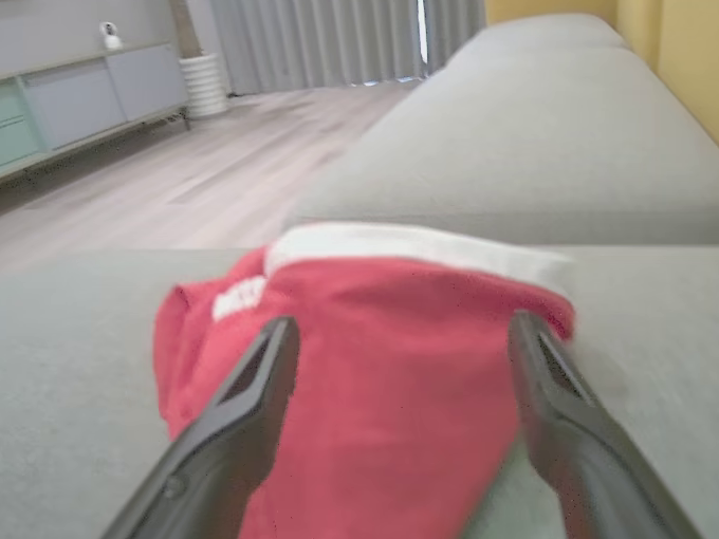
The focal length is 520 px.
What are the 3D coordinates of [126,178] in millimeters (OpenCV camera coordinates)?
(-1028, -403, 2388)

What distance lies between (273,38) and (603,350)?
4.112 meters

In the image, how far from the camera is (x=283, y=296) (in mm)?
185

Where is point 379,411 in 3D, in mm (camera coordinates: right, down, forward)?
(6, 47, 168)

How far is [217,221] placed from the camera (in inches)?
66.88

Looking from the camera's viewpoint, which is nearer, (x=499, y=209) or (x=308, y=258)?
(x=308, y=258)

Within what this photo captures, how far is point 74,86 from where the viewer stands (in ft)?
8.082

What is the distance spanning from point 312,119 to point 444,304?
9.356 ft

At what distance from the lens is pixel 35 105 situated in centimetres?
229.4

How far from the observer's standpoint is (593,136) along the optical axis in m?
0.634

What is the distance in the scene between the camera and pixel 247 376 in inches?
3.74

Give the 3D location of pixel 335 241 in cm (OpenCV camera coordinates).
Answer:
(-0.9, -1.1, 20.0)

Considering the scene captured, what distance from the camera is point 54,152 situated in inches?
94.13

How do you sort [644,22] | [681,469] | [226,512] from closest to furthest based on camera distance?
1. [226,512]
2. [681,469]
3. [644,22]

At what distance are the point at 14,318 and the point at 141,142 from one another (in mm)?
2971

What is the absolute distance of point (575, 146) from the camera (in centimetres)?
61.5

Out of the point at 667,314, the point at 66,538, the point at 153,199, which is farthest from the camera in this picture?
the point at 153,199

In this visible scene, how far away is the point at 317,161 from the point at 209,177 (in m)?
0.451

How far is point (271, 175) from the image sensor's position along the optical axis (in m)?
2.058

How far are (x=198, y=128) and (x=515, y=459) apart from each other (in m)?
3.331

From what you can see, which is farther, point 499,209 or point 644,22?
point 644,22

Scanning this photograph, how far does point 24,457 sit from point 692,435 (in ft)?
1.030

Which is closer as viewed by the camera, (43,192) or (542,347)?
(542,347)
